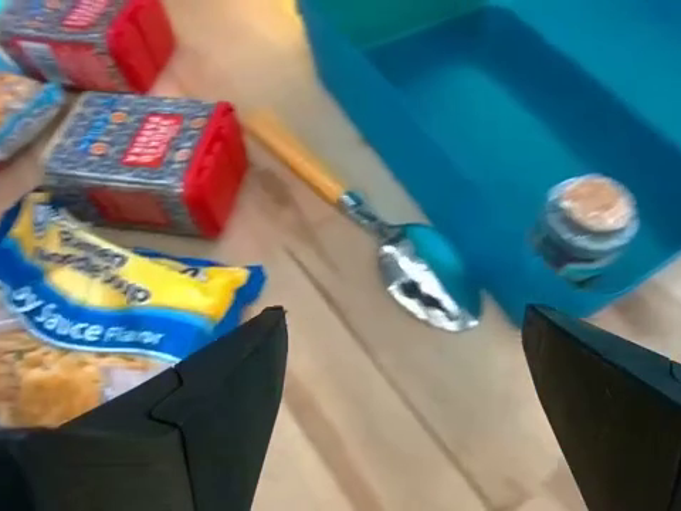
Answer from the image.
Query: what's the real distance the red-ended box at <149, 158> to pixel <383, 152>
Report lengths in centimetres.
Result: ~12.4 centimetres
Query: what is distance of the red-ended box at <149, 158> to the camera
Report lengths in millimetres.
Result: ~233 millimetres
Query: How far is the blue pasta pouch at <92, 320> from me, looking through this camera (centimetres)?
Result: ~20.2 centimetres
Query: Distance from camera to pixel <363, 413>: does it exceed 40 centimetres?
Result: no
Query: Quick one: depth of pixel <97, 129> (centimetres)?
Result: ~24.5 centimetres
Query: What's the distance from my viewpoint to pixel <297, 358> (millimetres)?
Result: ~223 millimetres
